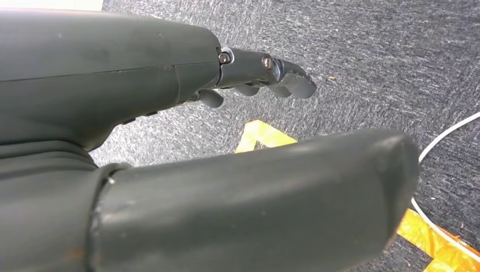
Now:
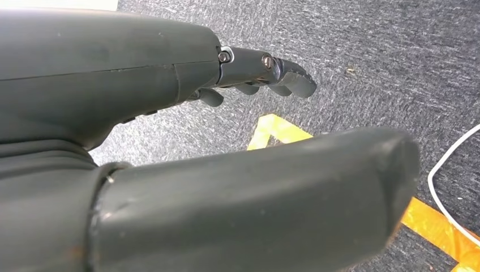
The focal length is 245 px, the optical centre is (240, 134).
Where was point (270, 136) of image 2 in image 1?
[257, 141]
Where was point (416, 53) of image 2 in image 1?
[391, 62]
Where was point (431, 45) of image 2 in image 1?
[404, 55]
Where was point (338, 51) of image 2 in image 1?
[320, 60]
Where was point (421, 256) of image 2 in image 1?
[400, 254]
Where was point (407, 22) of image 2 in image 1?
[382, 34]
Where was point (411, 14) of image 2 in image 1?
[386, 26]
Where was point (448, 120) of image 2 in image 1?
[420, 125]
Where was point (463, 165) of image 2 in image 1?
[435, 167]
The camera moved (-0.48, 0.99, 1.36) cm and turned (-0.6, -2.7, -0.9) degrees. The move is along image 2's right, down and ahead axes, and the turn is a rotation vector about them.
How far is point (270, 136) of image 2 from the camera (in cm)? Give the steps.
Match in image 1: (257, 141)
Lens distortion: small
With the camera's turn undone = (257, 141) rotated by (0.6, 2.7, 0.9) degrees = (269, 139)
Parallax in y = 139 − 136 = 3 px, too small to triangulate
Depth ≈ 72.6 cm
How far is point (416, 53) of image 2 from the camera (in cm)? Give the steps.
Match in image 1: (391, 62)
Lens distortion: small
With the camera's turn undone = (391, 62) rotated by (0.6, 2.7, 0.9) degrees = (409, 59)
Parallax in x = 409 − 416 = -7 px, too small to triangulate
Depth ≈ 48.2 cm
